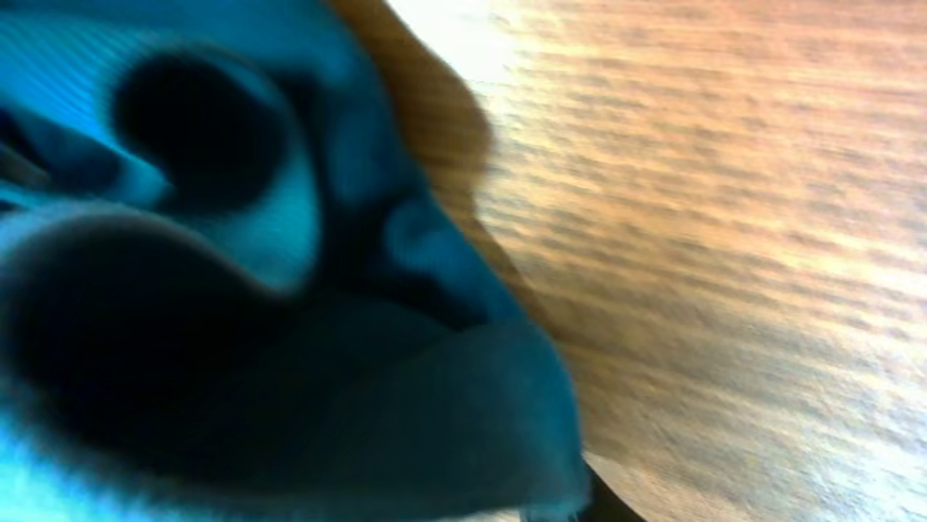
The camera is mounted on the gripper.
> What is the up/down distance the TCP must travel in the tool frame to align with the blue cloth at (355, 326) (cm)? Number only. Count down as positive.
-1.7
